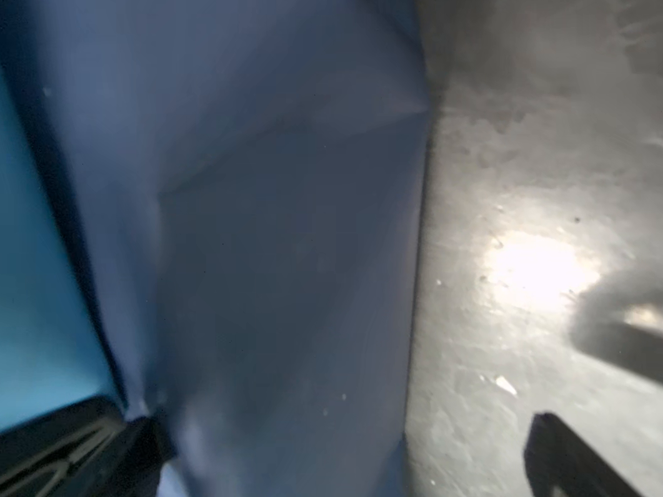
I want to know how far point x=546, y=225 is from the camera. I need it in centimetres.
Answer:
Maybe 10.0 centimetres.
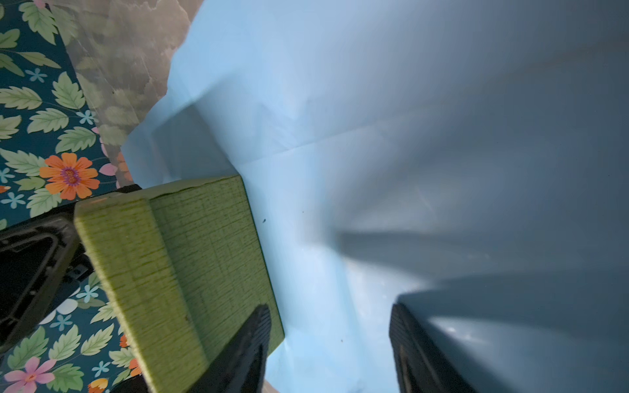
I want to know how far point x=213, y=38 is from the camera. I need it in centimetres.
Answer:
Maybe 12.1 centimetres.
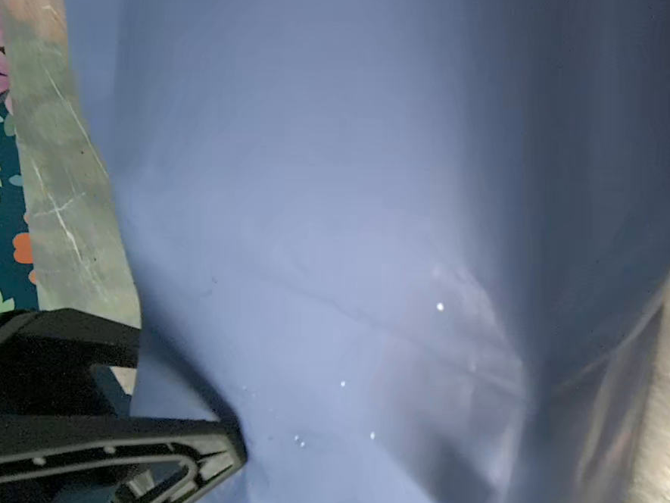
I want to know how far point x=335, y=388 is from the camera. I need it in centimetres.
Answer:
Maybe 11.7 centimetres.
